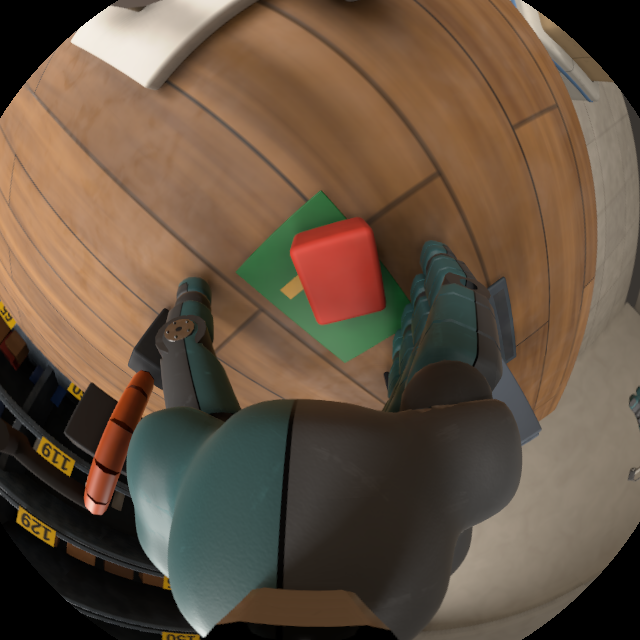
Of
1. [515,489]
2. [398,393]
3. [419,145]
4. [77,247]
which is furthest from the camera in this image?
[77,247]

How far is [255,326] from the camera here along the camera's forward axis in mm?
205

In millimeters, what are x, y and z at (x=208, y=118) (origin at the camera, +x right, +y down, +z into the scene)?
(-74, -134, 96)

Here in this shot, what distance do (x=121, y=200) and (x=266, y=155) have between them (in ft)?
0.44

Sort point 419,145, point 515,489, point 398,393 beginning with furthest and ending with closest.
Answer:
point 419,145, point 398,393, point 515,489

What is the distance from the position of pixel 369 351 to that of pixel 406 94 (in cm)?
22.6

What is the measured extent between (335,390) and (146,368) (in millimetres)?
208

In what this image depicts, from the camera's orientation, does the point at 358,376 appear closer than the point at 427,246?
No

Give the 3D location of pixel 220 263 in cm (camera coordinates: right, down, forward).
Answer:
(-7.9, -4.5, 16.6)

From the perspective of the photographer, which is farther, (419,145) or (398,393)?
(419,145)

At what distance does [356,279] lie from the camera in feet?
0.44

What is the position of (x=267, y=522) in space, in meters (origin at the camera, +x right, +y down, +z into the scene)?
(-0.006, 0.023, 0.018)

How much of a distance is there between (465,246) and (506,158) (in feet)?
0.29

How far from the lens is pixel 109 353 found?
23.6 centimetres

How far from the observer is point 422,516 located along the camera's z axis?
0.065 ft

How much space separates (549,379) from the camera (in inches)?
12.22

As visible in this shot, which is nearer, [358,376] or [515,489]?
[515,489]

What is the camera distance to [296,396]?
276mm

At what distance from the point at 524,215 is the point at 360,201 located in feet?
0.52

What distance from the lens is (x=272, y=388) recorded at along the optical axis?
0.27 meters

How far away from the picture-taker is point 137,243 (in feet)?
0.48

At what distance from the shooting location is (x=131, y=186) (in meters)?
0.12

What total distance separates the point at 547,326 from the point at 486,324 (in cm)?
31.2
